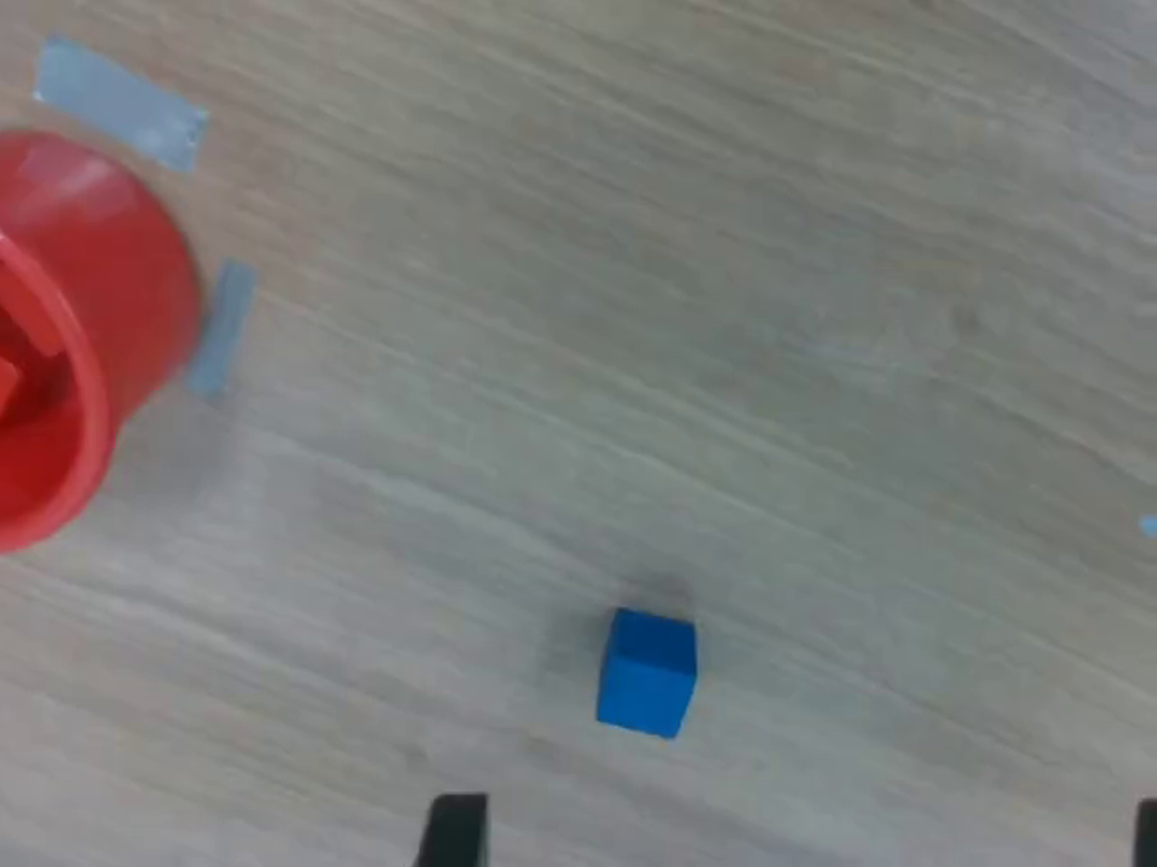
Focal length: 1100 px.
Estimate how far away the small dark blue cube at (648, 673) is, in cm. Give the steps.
True size ≈ 3.4 cm
Endpoints: (635, 730), (661, 618)
Size in the image = sqrt((661 - 635)^2 + (730 - 618)^2) = 115 px
Distance = focal length * true size / size in the image = 1100 * 3.4 / 115 = 32.5 cm
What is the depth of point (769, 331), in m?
0.30
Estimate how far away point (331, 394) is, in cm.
31.9
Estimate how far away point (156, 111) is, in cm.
28.7
